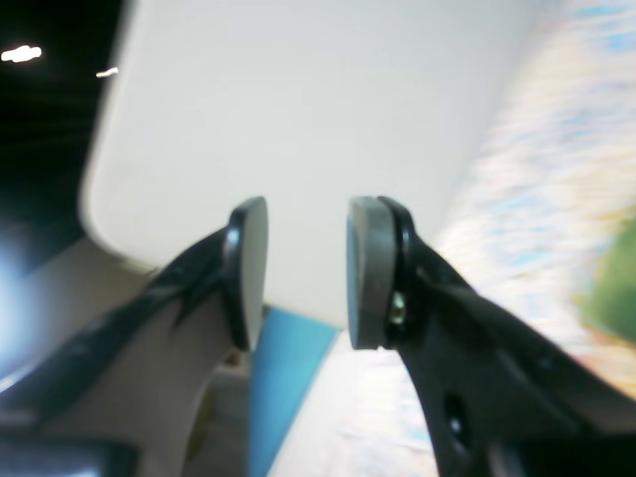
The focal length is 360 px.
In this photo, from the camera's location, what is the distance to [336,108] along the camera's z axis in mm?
486

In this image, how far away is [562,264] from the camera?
0.348m

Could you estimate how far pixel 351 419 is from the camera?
606 millimetres

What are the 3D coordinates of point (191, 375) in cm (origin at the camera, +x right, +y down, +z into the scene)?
(-2.9, 3.2, 8.3)

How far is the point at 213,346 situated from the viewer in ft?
0.300

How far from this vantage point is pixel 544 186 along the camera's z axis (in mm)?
406

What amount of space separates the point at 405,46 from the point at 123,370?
52.2cm

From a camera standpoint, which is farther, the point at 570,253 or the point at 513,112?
the point at 513,112

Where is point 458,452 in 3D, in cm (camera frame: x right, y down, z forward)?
(2.8, 4.3, 7.2)

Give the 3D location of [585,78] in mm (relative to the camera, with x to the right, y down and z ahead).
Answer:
(306, -183, 409)

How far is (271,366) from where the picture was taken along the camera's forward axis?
4.135 feet

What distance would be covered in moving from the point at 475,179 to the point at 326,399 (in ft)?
1.661

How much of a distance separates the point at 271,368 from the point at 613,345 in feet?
3.656

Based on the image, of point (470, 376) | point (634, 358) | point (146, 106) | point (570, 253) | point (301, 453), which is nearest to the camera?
point (470, 376)

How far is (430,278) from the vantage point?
0.084 metres

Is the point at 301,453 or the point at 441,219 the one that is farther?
the point at 301,453

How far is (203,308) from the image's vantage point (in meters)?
0.083

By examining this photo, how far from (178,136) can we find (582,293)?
1.544ft

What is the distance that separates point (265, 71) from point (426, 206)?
0.961 feet

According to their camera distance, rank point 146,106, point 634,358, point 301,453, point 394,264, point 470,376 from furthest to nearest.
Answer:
1. point 301,453
2. point 146,106
3. point 634,358
4. point 394,264
5. point 470,376

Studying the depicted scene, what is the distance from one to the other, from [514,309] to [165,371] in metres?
0.388

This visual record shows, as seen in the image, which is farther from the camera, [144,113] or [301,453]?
[301,453]

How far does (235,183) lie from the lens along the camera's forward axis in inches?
19.21
